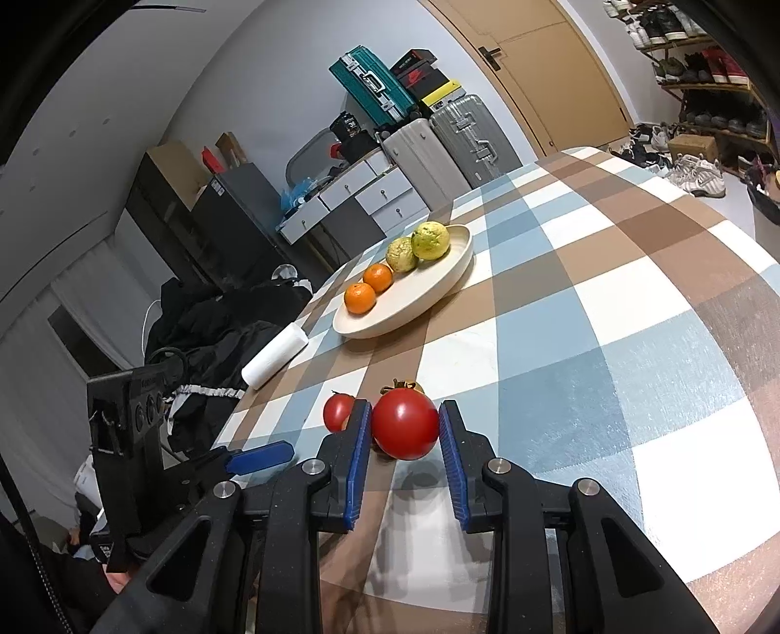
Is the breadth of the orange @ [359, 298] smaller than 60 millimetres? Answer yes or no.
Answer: yes
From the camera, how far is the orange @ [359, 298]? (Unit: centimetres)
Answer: 39.6
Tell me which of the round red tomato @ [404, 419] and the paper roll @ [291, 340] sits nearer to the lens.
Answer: round red tomato
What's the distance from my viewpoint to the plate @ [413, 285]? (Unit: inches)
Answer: 15.2
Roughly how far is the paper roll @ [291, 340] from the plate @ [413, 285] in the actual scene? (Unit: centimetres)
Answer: 22.7
